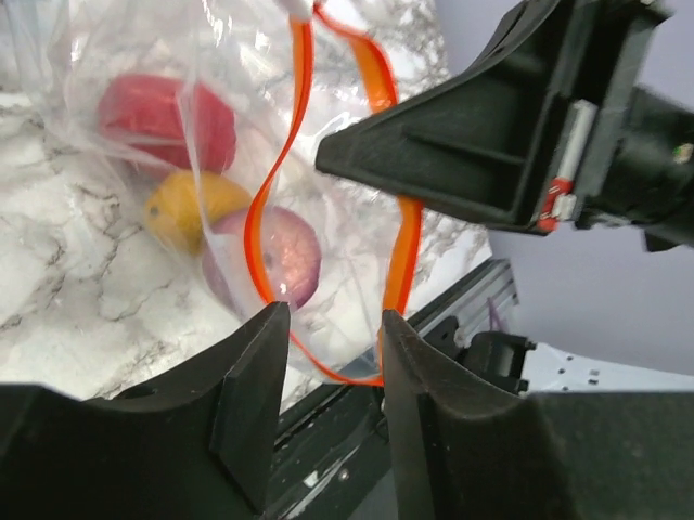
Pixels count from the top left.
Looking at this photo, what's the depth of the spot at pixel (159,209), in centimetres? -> That's 28.3 centimetres.
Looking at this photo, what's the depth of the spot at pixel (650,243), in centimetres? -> That's 22.5 centimetres.
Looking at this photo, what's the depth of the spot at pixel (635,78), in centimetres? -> That's 15.4 centimetres.
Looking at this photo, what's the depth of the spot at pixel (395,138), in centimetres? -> That's 16.8 centimetres.
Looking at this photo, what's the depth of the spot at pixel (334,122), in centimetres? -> That's 48.9 centimetres.
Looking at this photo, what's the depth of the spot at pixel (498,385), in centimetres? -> That's 45.4 centimetres.
